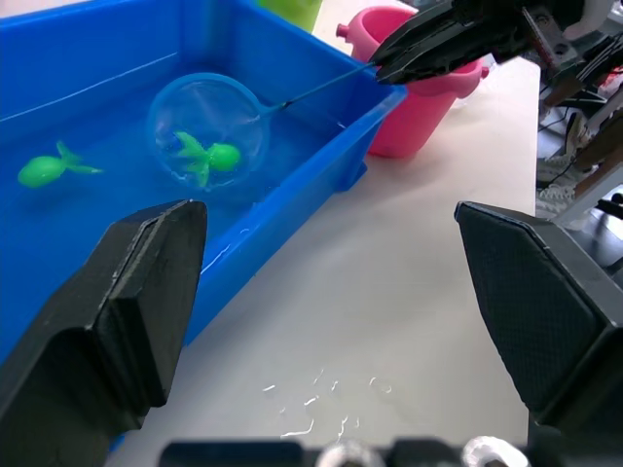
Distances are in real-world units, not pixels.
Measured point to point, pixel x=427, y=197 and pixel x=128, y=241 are 30.9 cm apart.
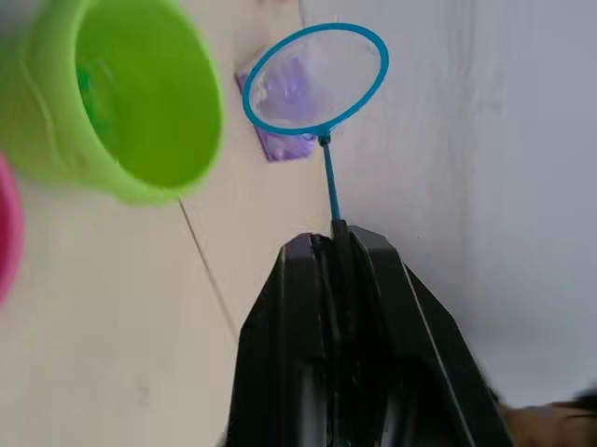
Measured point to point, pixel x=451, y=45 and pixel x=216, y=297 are 55.4 cm apart.
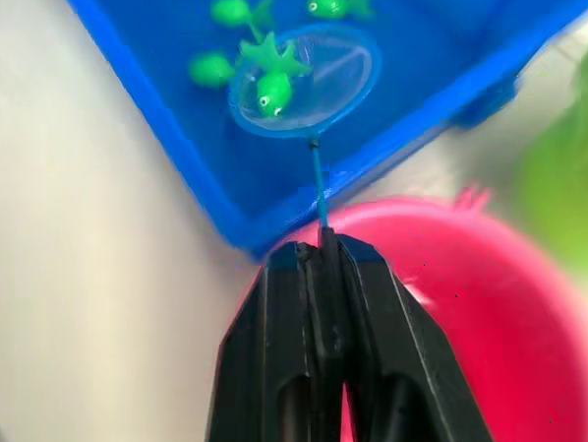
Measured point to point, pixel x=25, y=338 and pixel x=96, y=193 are 8.9 cm apart.
